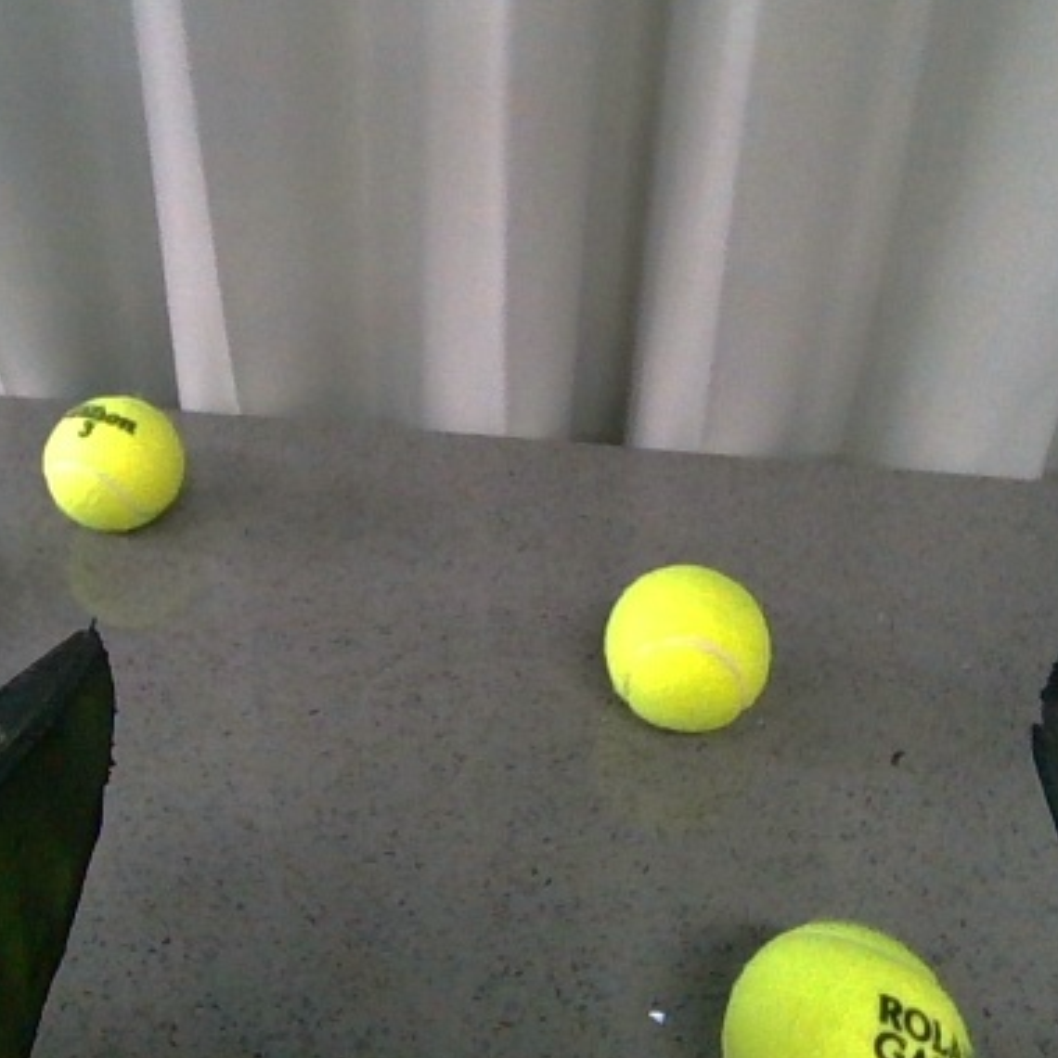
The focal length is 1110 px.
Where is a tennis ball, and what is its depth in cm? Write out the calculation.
Pixel: (691, 655)
Edges: (605, 648), (769, 648)
Size in the image = 769 − 605 = 164 px
True size ≈ 6.7 cm
Depth = focal length × true size ÷ size in the image = 1110 × 6.7 ÷ 164 = 45.3 cm
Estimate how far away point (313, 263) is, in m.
0.660
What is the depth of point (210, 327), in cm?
65.6
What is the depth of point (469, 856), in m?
0.411
